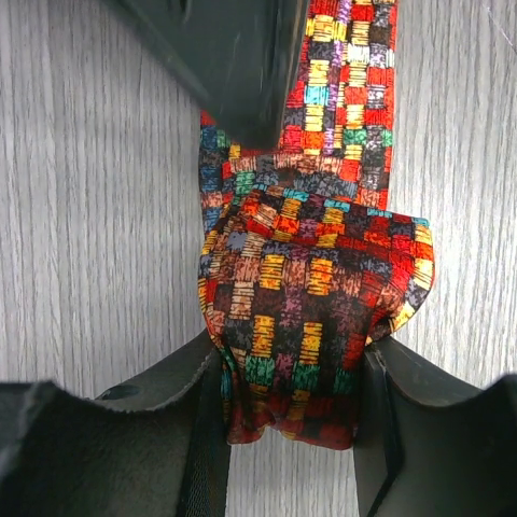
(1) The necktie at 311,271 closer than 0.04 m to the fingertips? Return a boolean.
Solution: False
